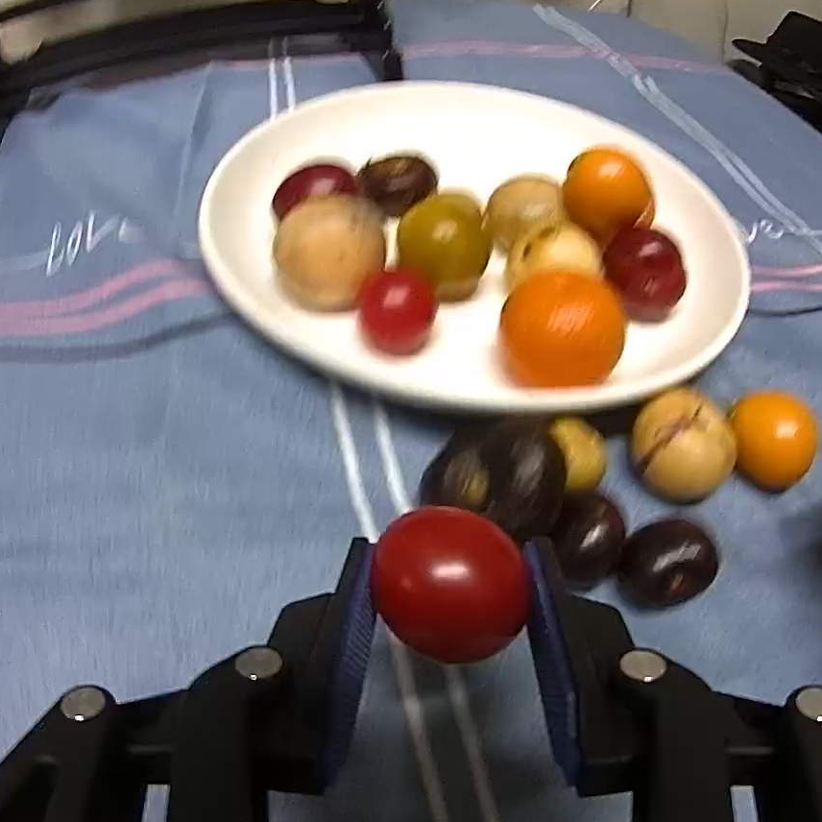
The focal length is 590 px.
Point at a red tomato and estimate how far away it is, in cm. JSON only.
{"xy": [450, 584], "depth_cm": 10.0}
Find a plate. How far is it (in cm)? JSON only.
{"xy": [722, 318], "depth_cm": 22.7}
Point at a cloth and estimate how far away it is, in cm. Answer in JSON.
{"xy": [16, 467], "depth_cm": 17.5}
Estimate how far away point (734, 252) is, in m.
0.255
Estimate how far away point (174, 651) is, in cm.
14.8
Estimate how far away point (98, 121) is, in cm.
34.4
